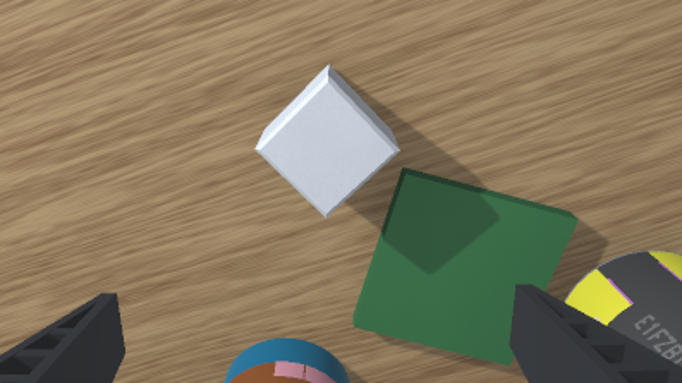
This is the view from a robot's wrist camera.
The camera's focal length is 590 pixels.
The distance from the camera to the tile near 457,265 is 193 mm.
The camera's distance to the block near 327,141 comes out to 159 mm.
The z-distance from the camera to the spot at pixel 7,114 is 183 mm.
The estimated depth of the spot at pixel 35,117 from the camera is 183 mm.
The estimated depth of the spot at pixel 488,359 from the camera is 204 mm.
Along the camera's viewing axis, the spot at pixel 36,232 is 195 mm out.
